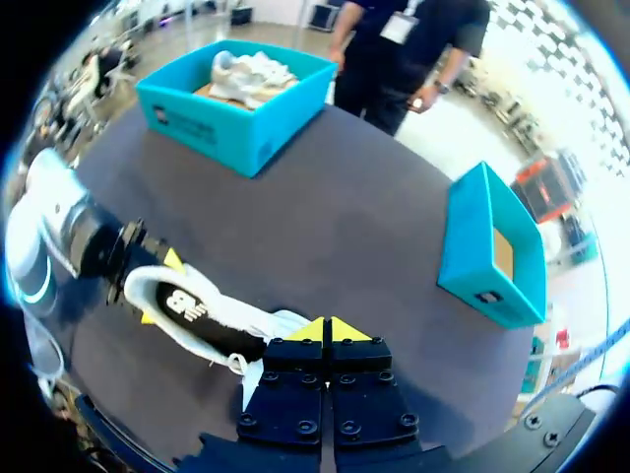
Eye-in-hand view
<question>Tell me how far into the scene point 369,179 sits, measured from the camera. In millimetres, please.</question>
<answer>About 415 millimetres.</answer>
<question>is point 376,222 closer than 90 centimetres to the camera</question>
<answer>Yes.</answer>
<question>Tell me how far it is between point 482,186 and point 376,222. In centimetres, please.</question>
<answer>About 25.6 centimetres.</answer>
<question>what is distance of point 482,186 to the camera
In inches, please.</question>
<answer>About 13.5 inches.</answer>
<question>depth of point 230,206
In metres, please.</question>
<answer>About 0.315 metres.</answer>
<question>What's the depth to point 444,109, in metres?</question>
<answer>About 2.584 metres.</answer>
